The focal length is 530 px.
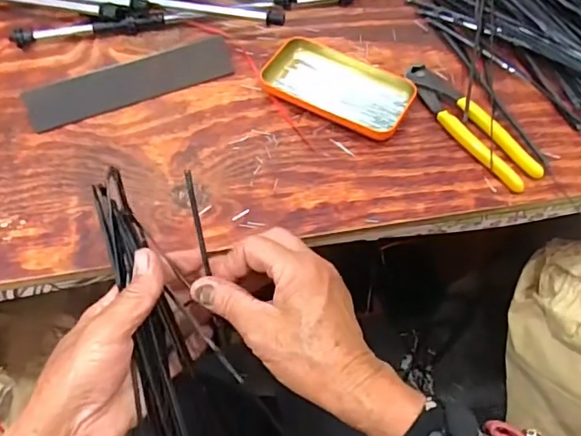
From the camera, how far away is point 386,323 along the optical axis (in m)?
1.239

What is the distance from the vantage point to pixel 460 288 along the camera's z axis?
1.230 meters

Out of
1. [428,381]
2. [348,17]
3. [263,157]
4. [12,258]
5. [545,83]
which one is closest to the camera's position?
[12,258]

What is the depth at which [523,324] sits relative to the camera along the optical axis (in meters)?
0.745

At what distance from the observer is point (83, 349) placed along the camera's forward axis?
319mm

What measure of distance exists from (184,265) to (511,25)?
1.477ft

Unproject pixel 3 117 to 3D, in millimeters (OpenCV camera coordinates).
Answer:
(-275, -96, 524)

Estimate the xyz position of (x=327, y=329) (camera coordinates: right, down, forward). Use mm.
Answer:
(22, 67, 315)

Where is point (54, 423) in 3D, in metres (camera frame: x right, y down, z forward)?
(-0.134, 0.117, 0.308)

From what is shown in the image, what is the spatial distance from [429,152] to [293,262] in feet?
0.771

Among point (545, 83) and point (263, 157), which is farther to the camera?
point (545, 83)

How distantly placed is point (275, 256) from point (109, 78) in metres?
0.293

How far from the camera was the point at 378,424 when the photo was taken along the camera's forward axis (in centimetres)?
29.7

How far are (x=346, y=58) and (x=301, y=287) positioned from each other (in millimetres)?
317

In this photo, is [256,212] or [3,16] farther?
[3,16]

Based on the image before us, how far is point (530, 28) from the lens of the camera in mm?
565

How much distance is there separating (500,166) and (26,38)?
0.498 metres

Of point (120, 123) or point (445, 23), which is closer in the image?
point (120, 123)

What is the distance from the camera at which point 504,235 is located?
118.2 centimetres

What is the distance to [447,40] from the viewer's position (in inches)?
23.13

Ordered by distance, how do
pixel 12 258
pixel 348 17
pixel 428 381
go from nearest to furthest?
pixel 12 258 → pixel 348 17 → pixel 428 381

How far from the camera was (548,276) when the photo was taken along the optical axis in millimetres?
670

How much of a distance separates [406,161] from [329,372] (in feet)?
0.828
